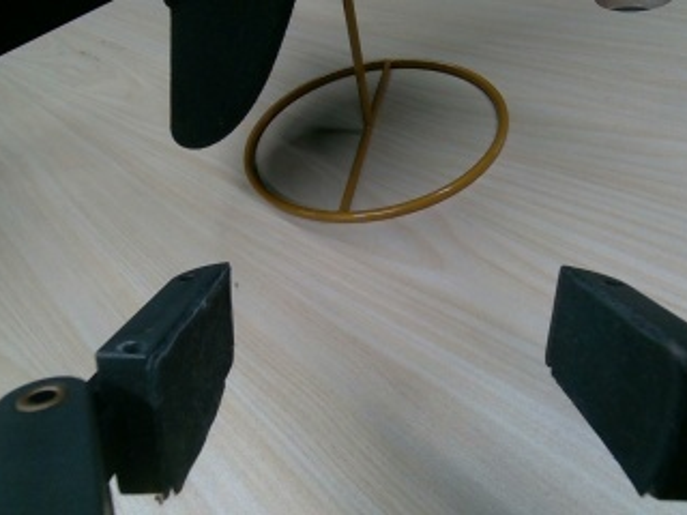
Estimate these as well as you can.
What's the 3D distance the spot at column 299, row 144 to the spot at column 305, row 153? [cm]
1.1

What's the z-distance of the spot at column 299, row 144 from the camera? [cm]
29.3

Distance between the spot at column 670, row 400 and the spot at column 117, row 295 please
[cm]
23.9

